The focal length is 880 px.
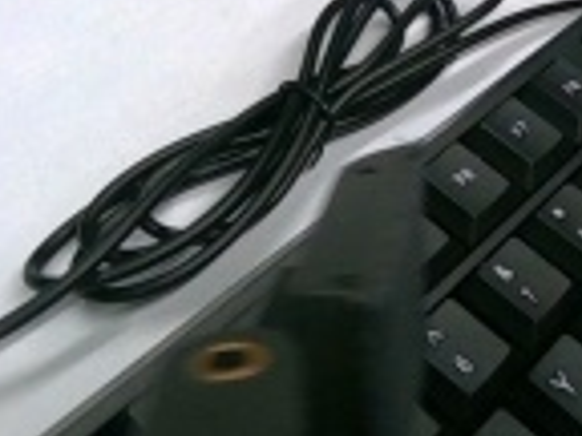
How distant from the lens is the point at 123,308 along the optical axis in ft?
0.58

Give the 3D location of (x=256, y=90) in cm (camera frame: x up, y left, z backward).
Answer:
(3.0, 0.7, -21.2)

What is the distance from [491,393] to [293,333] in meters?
0.08

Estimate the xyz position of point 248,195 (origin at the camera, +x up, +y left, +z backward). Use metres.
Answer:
(0.005, 0.007, -0.181)

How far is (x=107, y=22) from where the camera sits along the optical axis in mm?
224

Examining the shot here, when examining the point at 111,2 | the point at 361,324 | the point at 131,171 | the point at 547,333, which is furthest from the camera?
the point at 111,2

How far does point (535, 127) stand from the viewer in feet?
0.58

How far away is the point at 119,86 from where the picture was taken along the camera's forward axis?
8.31 inches

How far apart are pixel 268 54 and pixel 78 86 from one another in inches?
1.71

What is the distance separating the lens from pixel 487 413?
14.8 centimetres

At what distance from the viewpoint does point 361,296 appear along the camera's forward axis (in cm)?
7.8

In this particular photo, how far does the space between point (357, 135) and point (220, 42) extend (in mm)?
43

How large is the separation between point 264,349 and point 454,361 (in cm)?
7.8

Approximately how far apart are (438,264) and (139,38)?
10.2cm

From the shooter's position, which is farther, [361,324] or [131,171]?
[131,171]

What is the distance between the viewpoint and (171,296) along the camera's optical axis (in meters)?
0.18

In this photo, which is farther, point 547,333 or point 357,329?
point 547,333

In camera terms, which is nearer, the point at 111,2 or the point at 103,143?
the point at 103,143

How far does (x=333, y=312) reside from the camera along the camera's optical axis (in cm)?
7.8

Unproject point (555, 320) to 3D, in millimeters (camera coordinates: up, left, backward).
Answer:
(-19, -48, -156)

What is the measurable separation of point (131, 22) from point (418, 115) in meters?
0.07

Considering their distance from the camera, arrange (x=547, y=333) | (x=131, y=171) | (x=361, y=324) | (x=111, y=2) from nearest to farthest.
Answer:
(x=361, y=324) < (x=547, y=333) < (x=131, y=171) < (x=111, y=2)

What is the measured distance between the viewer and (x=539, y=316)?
0.15 m
